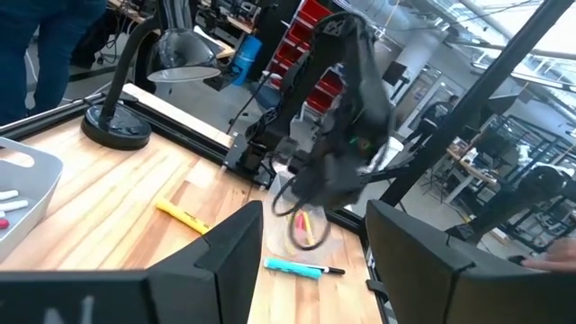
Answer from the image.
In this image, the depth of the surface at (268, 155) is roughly 0.825 m.
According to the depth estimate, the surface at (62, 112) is 0.557 m from the camera.
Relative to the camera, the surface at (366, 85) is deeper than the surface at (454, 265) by 0.353 m.
